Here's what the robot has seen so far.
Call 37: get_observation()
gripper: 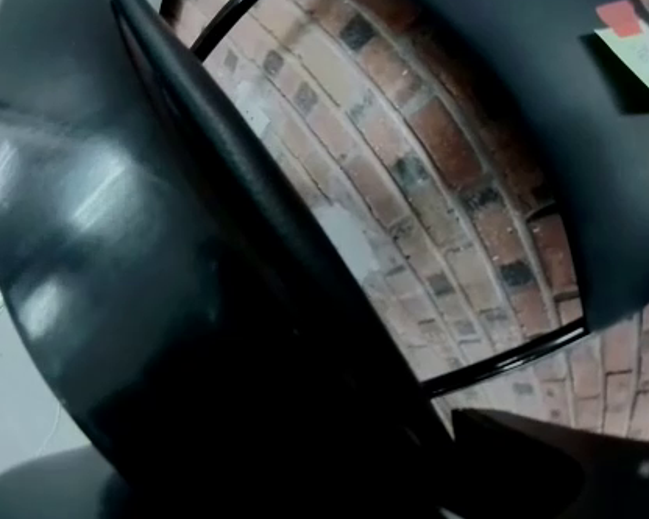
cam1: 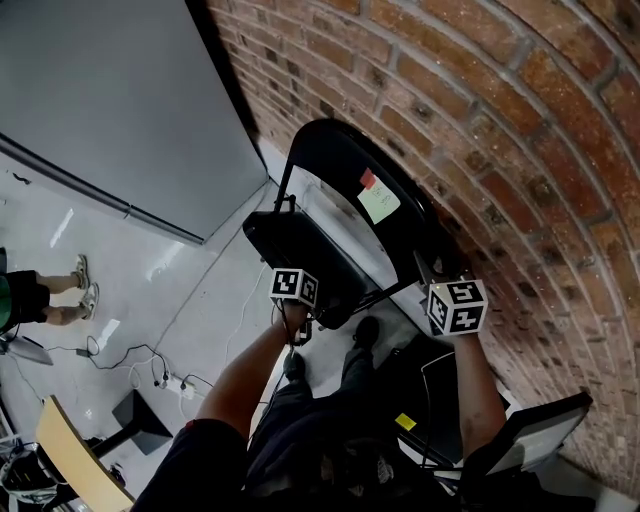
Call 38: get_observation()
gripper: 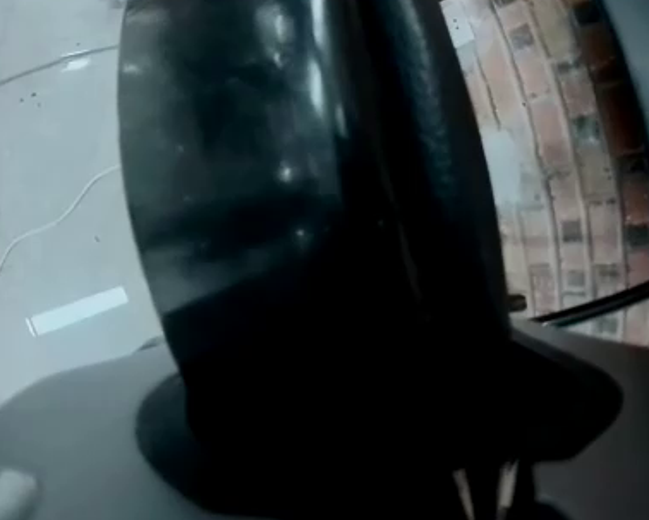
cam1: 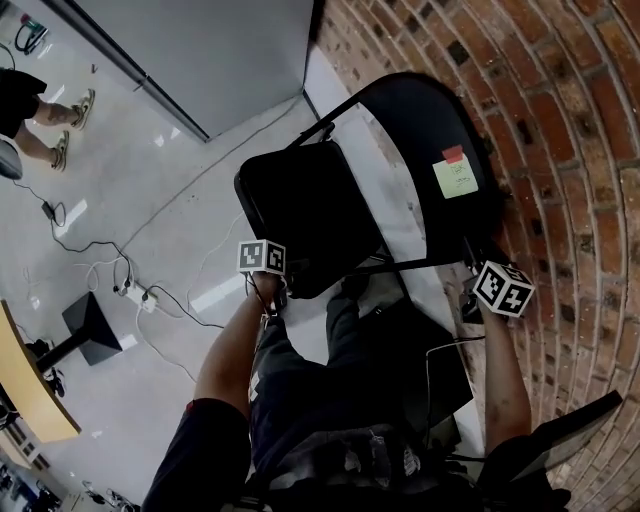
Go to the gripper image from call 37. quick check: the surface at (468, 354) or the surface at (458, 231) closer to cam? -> surface at (458, 231)
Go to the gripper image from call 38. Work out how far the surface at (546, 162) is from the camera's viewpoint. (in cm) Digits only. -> 30.4
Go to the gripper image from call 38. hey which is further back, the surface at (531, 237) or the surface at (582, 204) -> surface at (531, 237)
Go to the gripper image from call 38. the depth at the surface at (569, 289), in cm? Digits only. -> 35.7
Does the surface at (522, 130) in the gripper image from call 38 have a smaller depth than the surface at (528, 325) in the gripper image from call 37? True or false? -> false
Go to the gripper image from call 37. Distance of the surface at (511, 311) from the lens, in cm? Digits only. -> 27.8
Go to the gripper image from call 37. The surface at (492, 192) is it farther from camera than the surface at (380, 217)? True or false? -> false
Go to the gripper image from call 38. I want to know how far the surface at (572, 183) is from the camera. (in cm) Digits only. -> 28.4
